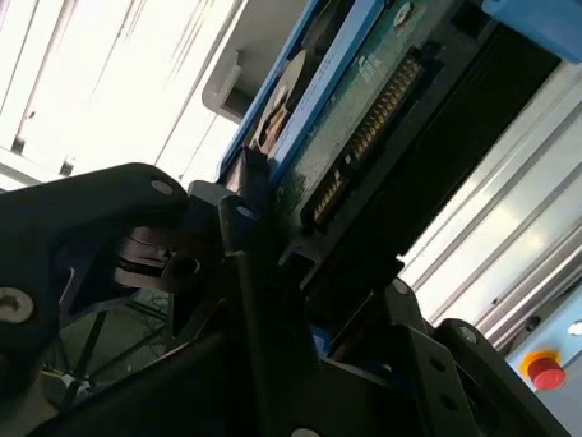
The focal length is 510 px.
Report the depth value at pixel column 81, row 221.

8.8 centimetres

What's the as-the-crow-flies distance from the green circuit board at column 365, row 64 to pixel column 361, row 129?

2.3 centimetres

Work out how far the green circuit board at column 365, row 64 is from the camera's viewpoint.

12.6 centimetres

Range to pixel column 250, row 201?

13.0 centimetres

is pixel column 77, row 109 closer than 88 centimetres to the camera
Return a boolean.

true

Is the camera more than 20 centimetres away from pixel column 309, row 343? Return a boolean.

false

